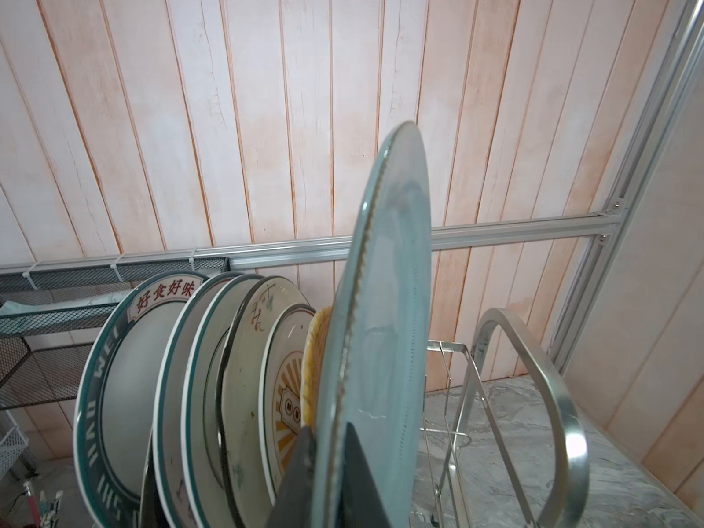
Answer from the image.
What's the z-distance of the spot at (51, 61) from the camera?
13.5 inches.
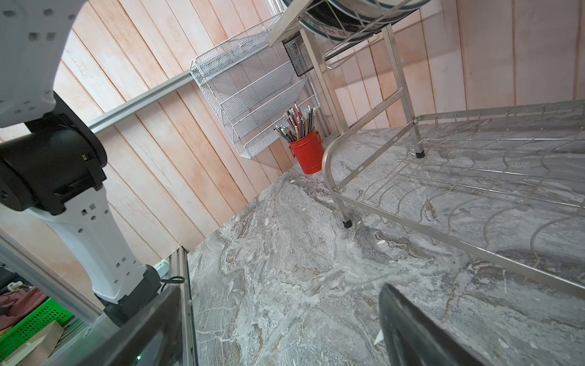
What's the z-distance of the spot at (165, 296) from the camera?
3.1 inches.
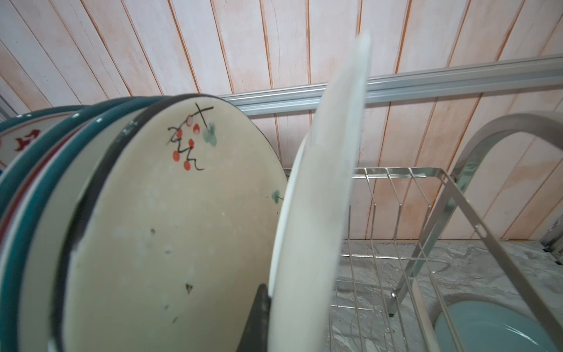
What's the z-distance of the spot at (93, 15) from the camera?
12.6 inches.
